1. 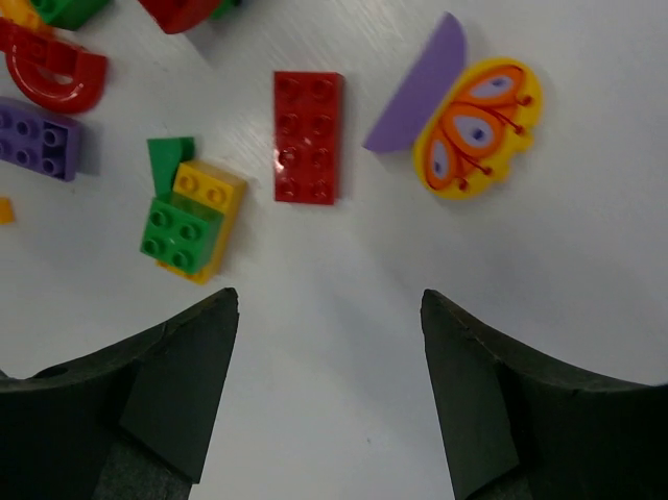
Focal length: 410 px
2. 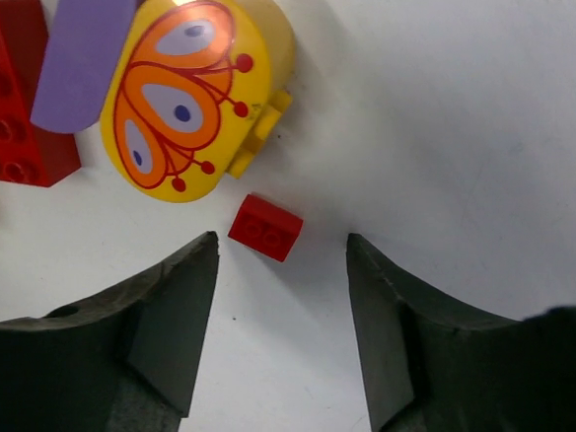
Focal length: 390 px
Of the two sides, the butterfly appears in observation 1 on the right.
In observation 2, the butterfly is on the left.
